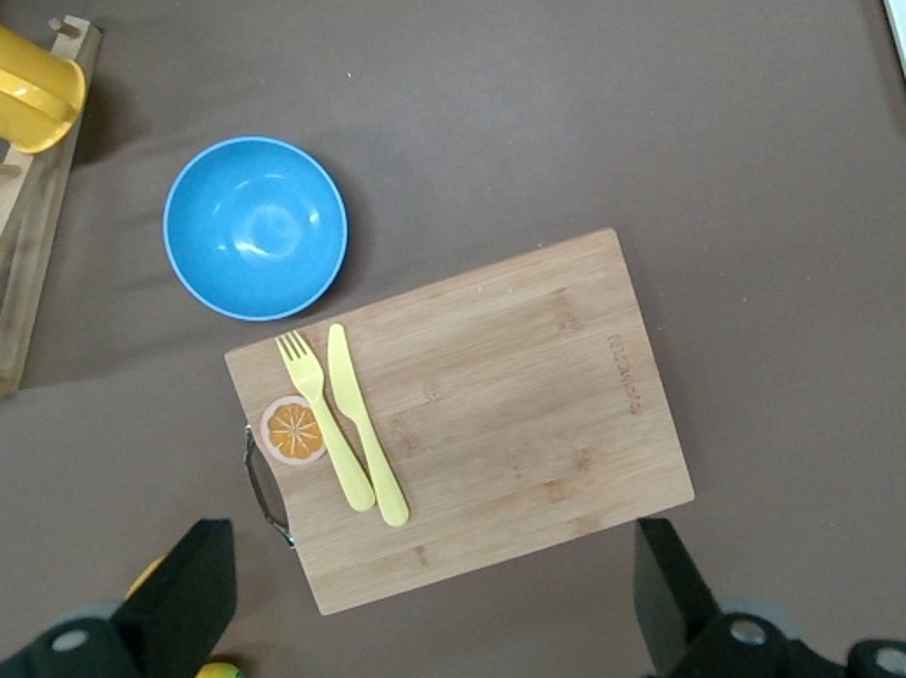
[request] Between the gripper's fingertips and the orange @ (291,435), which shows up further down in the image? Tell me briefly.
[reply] In the image, the gripper's fingertips appear further down.
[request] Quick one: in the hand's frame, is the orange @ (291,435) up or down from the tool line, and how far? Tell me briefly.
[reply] You'd move 9.8 cm down.
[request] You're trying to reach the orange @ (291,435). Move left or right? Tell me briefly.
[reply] Going by the photo, left.
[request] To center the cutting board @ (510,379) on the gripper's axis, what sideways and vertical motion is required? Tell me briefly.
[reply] The gripper should go 3.5 cm right and 5.3 cm down.
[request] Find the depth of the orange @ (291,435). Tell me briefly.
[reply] I'd estimate 54.5 cm.
